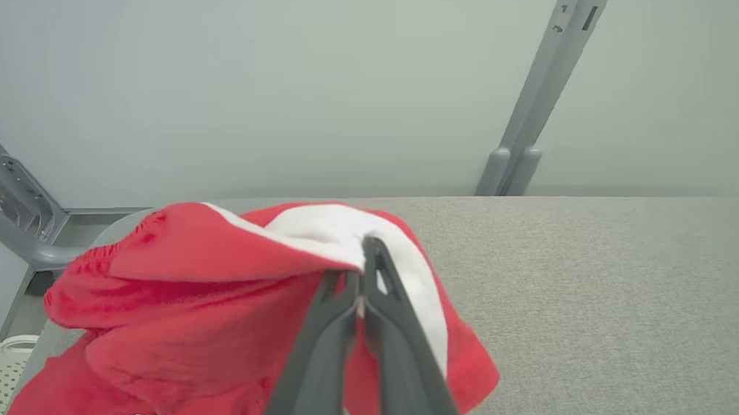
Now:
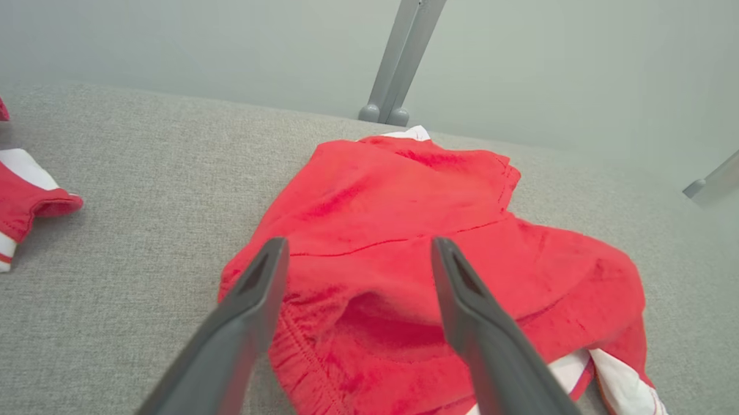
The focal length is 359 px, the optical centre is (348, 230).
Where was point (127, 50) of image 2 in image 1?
[284, 136]
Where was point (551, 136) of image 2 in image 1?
[716, 150]
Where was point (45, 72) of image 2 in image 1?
[223, 160]
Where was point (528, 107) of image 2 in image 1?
[686, 126]
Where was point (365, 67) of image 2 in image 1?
[497, 116]
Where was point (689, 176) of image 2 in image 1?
out of view
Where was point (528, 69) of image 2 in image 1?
[686, 89]
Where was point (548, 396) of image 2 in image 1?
on the gripper
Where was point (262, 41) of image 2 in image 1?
[397, 111]
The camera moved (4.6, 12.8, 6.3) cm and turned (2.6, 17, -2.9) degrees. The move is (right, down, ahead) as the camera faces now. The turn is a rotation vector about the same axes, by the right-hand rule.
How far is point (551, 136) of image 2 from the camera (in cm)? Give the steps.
In image 1: (716, 150)
Lens distortion: too large to triangulate
Depth by eye ≈ 84.9 cm
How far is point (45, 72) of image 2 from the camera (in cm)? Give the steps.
In image 1: (223, 160)
Lens distortion: too large to triangulate
Depth by eye ≈ 55.4 cm
